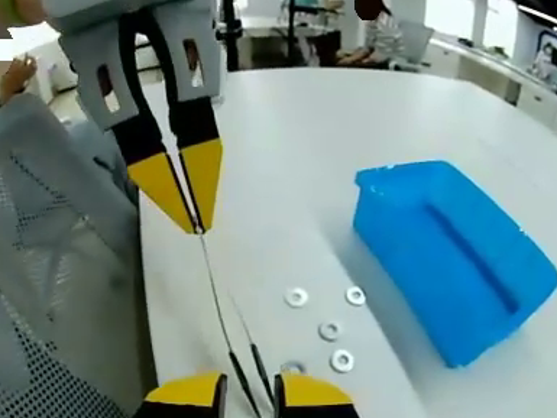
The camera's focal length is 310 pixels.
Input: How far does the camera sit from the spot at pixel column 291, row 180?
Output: 326 mm
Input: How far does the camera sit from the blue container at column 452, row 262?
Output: 239 mm
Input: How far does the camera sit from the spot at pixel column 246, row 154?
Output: 367 mm
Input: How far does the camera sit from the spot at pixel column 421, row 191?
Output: 285 mm
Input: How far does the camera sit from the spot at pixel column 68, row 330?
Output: 159 mm
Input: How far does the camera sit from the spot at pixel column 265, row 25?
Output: 1964 mm
